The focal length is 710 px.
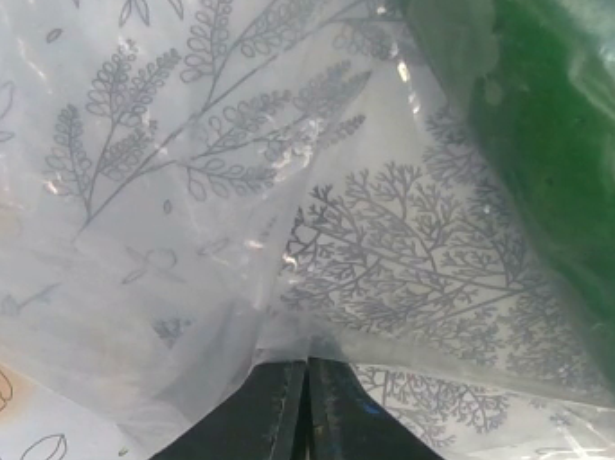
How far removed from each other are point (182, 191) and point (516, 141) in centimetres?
5.9

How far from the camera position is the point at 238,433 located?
88mm

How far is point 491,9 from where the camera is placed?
0.09 metres

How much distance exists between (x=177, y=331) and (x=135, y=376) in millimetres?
18

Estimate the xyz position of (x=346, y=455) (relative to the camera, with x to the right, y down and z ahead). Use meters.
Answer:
(0.005, 0.026, 0.081)

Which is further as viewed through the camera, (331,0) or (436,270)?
(436,270)

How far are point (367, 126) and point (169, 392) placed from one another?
79 mm

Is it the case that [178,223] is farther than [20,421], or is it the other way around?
[20,421]

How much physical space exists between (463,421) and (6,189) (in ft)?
0.36

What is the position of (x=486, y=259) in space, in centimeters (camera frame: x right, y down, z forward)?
(3.5, 0.6, 13.6)

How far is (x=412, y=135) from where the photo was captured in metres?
0.12

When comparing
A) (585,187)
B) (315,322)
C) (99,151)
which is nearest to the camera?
(585,187)

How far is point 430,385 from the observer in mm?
156

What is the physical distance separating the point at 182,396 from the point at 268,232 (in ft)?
0.17

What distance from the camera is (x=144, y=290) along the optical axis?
0.464 feet

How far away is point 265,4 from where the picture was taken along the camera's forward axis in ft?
0.36

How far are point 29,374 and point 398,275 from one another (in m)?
0.09

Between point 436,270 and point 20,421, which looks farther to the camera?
point 20,421

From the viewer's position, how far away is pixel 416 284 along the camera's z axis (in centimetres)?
14.0

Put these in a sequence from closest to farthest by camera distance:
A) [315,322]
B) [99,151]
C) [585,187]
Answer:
1. [585,187]
2. [99,151]
3. [315,322]

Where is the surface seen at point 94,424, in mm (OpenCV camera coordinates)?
(-51, 46, 166)

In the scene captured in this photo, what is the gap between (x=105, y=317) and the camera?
0.15 metres

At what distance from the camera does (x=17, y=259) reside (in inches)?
5.39
